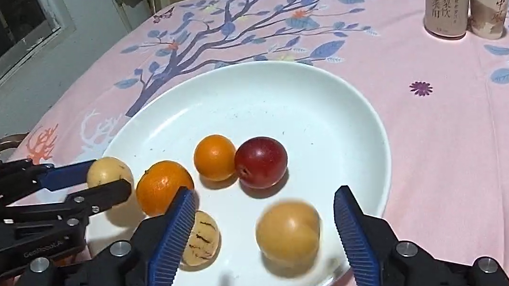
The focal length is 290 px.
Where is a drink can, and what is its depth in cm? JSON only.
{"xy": [446, 2], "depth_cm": 30.5}
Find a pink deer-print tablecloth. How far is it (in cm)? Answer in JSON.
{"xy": [478, 127], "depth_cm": 22.1}
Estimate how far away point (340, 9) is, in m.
0.45
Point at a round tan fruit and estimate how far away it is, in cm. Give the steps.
Pixel: (288, 234)
Edges: (255, 234), (320, 234)
Size in pixels = 320 - 255 = 65 px
Actual size ~ 3.7 cm
Depth = focal length * actual size / size in pixels = 290 * 3.7 / 65 = 16.5 cm
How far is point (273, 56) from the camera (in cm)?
38.8
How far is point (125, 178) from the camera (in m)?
0.21
